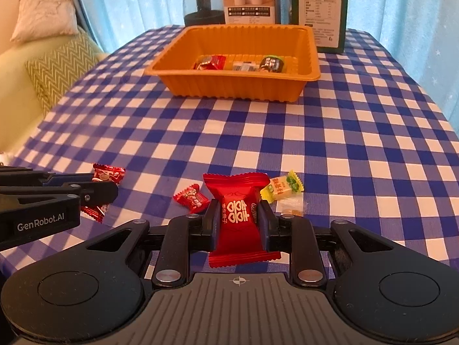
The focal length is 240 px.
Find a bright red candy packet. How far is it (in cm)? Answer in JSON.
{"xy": [238, 246], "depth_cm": 13.0}
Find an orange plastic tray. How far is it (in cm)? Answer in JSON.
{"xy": [292, 43], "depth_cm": 46.3}
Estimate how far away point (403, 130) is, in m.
0.309
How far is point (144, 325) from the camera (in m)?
0.038
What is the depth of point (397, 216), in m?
0.214
